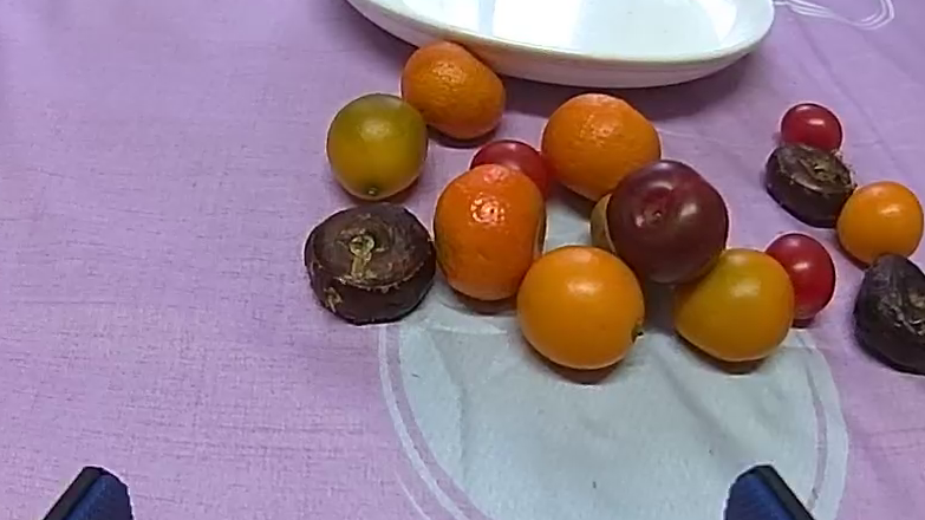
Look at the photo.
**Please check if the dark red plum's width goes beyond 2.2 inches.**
no

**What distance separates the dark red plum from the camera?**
8 inches

